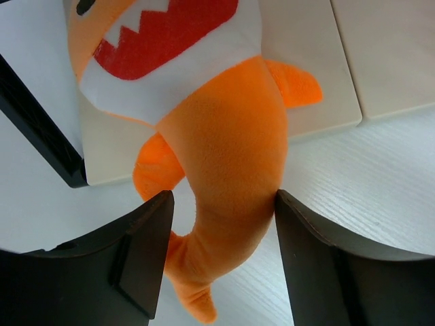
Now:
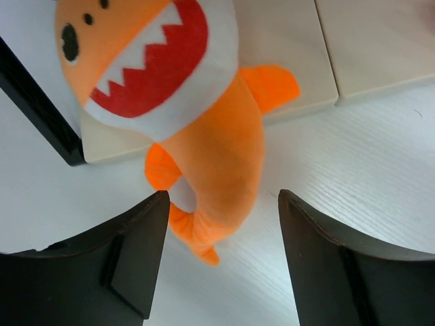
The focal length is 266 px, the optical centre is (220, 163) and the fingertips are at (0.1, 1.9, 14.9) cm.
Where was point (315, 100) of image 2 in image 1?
[336, 121]
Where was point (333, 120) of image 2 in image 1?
[354, 142]
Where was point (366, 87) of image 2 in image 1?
[391, 108]
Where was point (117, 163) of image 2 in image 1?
[120, 184]
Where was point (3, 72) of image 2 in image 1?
[1, 91]
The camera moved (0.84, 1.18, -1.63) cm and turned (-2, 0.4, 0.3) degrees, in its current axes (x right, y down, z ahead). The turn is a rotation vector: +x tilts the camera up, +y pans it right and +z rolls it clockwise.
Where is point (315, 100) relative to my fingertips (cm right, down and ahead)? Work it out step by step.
In image 1: (336, 121)
Lens distortion: small
With the camera's turn undone = (336, 121) rotated by (2, -0.4, -0.3) degrees = (334, 111)
Parallax in x = 334 − 315 = 19 px
Pixels from centre = 334 − 220 = 114 px
Depth = (focal length × move right − pixels from centre × move ahead) ÷ parallax = (266 × 0.84 − 114 × (-1.63)) ÷ 19 = (223.44 − (-185.82)) ÷ 19 = 409.26 ÷ 19 = 21.5 cm
Right of the camera = (x − centre x) × depth ÷ focal length = (315 − 220) × 21.5 ÷ 266 = 7.7 cm
Down from the camera = (y − centre y) × depth ÷ focal length = (100 − 163) × 21.5 ÷ 266 = -5.1 cm
Offset = (right, down, depth) − fingertips = (7.7, -5.1, 21.5) − (0.1, 1.9, 14.9) = (7.6, -7.0, 6.6) cm
Between the fingers? no
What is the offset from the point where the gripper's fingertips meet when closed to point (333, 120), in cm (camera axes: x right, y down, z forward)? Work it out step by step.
In image 1: (354, 142)
Lens distortion: small
With the camera's turn undone = (354, 142) rotated by (2, -0.4, -0.3) degrees = (352, 132)
Parallax in x = 352 − 333 = 19 px
Pixels from centre = 352 − 220 = 132 px
Depth = (focal length × move right − pixels from centre × move ahead) ÷ parallax = (266 × 0.84 − 132 × (-1.63)) ÷ 19 = (223.44 − (-215.16)) ÷ 19 = 438.6 ÷ 19 = 23.1 cm
Right of the camera = (x − centre x) × depth ÷ focal length = (333 − 220) × 23.1 ÷ 266 = 9.8 cm
Down from the camera = (y − centre y) × depth ÷ focal length = (120 − 163) × 23.1 ÷ 266 = -3.7 cm
Offset = (right, down, depth) − fingertips = (9.8, -3.7, 23.1) − (0.1, 1.9, 14.9) = (9.7, -5.6, 8.2) cm
Between the fingers? no
